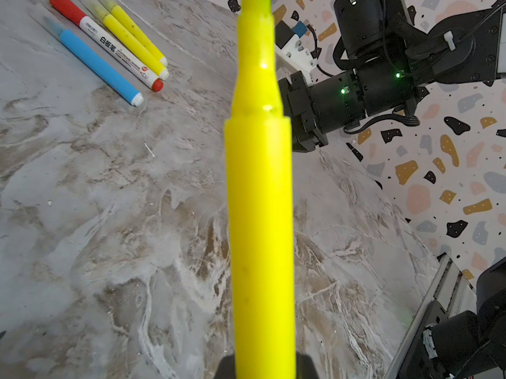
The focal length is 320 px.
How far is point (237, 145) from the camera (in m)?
0.06
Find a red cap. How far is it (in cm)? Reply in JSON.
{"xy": [61, 3], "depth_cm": 35.6}
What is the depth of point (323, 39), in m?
0.78
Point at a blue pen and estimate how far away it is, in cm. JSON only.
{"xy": [77, 46], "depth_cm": 33.0}
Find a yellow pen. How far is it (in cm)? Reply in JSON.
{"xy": [259, 128], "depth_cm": 6.3}
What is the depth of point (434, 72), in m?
0.30
